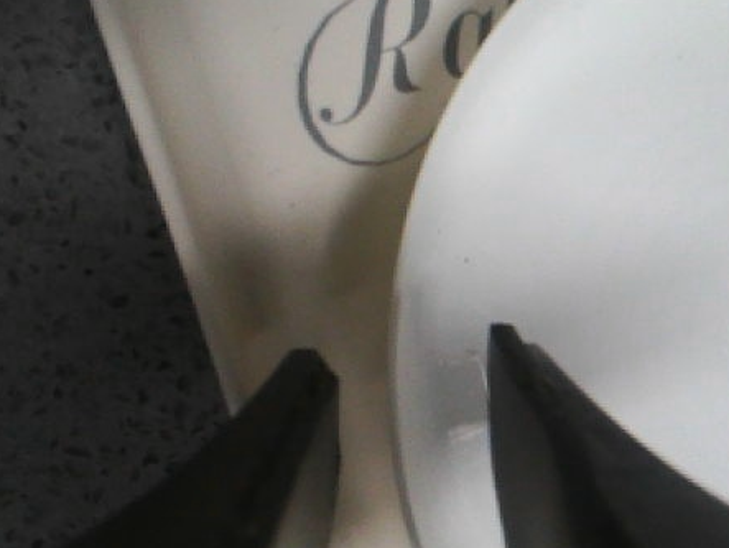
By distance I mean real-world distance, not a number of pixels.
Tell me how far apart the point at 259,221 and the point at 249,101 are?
0.021 metres

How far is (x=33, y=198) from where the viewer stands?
0.135m

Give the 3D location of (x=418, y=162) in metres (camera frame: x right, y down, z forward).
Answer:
(0.010, -0.021, 0.152)

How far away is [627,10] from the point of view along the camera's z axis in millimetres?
159

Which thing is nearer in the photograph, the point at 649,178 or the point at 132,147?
the point at 132,147

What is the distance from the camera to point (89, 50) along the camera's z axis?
0.137m

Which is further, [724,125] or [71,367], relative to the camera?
[724,125]

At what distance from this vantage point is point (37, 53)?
13.4cm

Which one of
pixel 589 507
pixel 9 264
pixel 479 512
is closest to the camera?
pixel 589 507

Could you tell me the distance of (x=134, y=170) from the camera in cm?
14.0

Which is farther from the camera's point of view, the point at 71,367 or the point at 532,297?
the point at 532,297

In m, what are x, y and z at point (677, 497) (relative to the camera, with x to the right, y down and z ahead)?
(0.030, 0.021, 0.077)

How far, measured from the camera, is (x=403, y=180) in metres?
0.151

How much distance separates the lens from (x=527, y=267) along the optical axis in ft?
0.518

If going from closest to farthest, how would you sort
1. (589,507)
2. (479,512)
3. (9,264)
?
(589,507), (9,264), (479,512)

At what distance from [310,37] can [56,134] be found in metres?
0.046

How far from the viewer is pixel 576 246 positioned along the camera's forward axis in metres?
0.161

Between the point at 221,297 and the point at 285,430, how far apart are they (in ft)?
0.160

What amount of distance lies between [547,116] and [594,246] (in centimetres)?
2.8

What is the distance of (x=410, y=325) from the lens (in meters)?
0.147

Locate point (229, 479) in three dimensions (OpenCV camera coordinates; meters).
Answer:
(-0.013, 0.021, 0.084)

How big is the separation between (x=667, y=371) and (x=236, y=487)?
116 millimetres
